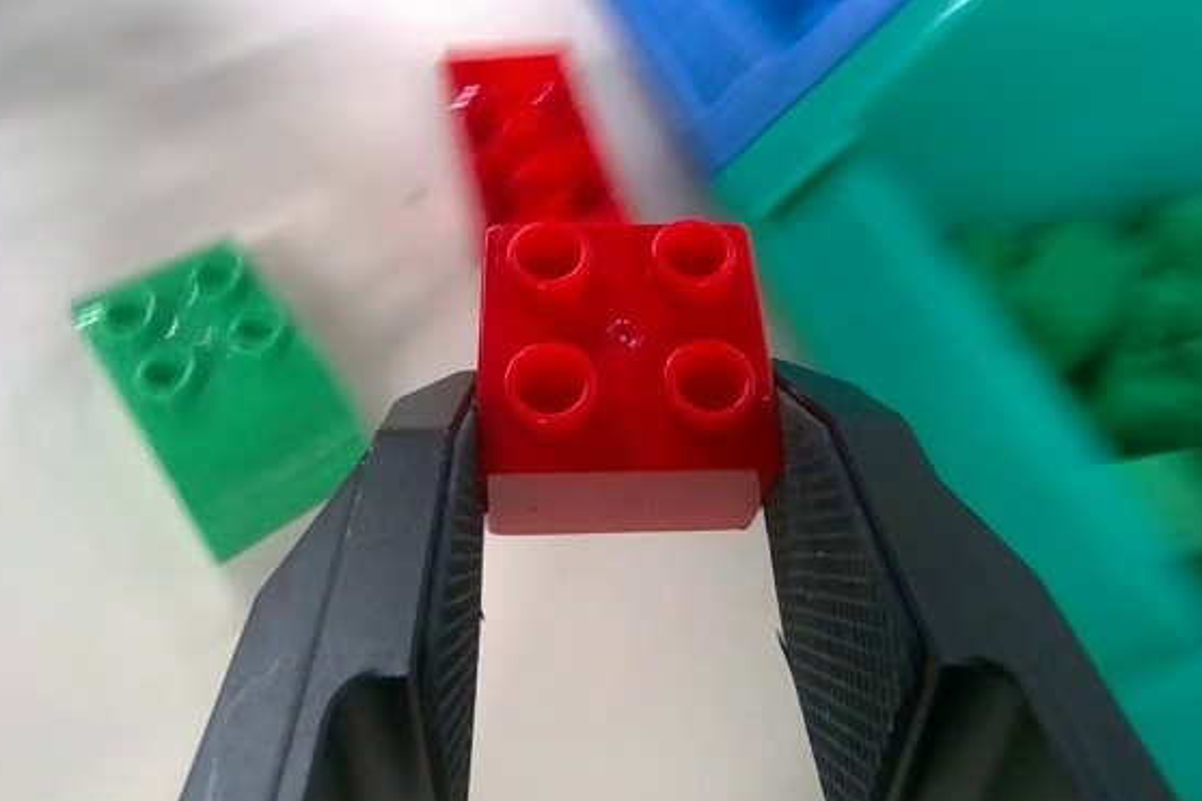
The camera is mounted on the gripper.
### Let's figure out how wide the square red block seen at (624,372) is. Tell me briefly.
3.2 cm wide.

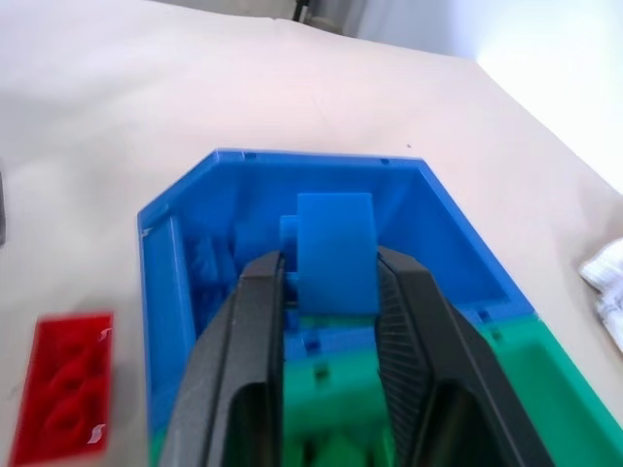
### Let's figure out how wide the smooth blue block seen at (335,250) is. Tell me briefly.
1.8 cm wide.

